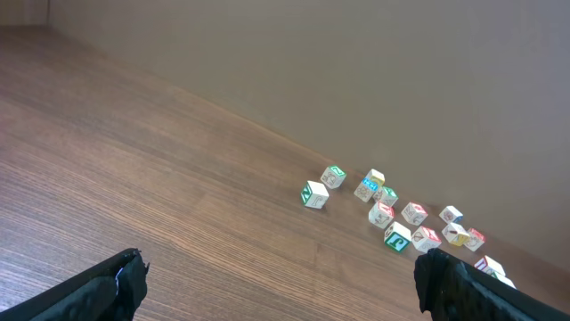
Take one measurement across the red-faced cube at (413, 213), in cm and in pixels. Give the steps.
Physical size ~ 3.8 cm
Opposite edges: (406, 206), (421, 221)
Size in pixels = sqrt((421 - 406)**2 + (221 - 206)**2) = 21 px
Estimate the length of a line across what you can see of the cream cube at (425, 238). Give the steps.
Physical size ~ 4.3 cm
Opposite edges: (416, 248), (434, 231)
Size in pixels = sqrt((434 - 416)**2 + (248 - 231)**2) = 25 px
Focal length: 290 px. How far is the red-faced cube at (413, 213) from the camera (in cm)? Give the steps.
Distance from the camera = focal length * physical size / size in pixels = 290 * 3.8 / 21 = 52.5 cm
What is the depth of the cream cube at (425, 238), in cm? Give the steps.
Distance from the camera = focal length * physical size / size in pixels = 290 * 4.3 / 25 = 49.9 cm
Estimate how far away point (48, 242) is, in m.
0.239
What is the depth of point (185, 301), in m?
0.249
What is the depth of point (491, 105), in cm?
55.1
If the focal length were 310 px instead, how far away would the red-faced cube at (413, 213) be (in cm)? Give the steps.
Distance from the camera = focal length * physical size / size in pixels = 310 * 3.8 / 21 = 56.1 cm
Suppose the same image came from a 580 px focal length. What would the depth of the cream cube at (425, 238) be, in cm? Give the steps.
Distance from the camera = focal length * physical size / size in pixels = 580 * 4.3 / 25 = 99.8 cm
